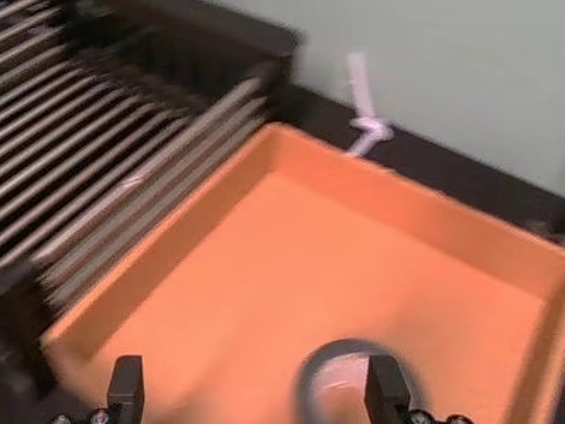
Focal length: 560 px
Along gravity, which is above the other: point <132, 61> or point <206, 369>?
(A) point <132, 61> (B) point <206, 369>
(A) point <132, 61>
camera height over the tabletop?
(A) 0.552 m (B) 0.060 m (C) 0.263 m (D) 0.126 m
(C) 0.263 m
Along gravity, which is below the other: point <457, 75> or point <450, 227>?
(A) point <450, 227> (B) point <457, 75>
(A) point <450, 227>
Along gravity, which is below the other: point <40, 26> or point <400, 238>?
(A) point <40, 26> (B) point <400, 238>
(B) point <400, 238>
